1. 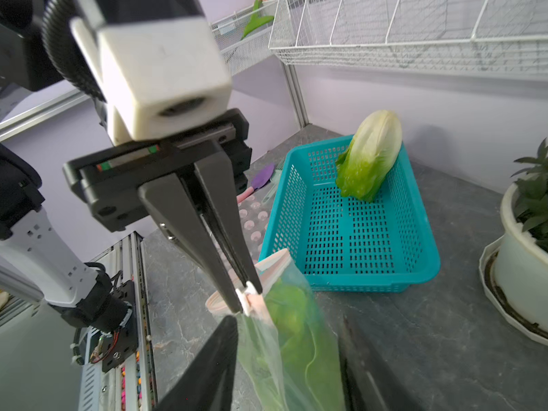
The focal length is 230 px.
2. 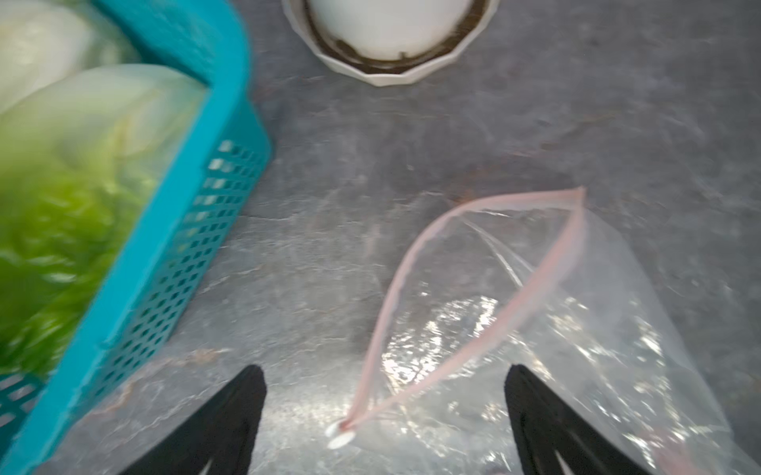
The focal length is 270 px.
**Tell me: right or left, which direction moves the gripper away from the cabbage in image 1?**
left

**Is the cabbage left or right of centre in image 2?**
left

